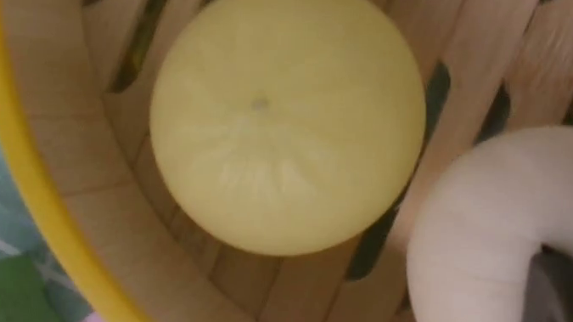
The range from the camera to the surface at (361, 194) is fourteen centimetres.
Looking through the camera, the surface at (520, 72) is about sixteen centimetres away.
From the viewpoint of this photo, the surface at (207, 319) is sixteen centimetres away.
